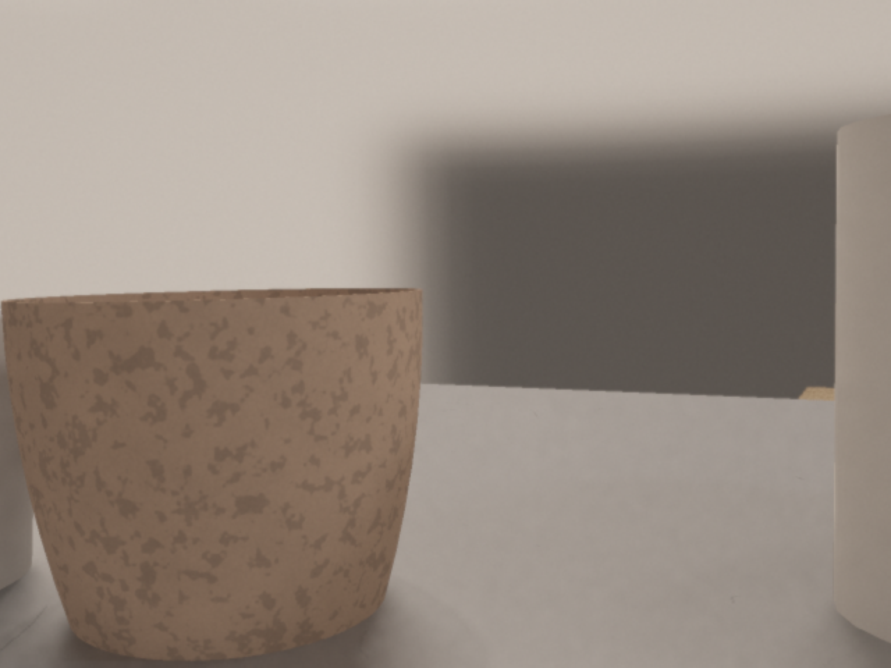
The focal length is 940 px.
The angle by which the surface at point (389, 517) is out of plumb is 11 degrees.
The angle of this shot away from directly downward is 86 degrees.
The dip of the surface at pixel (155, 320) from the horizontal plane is 89 degrees.
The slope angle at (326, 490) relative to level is 82 degrees.
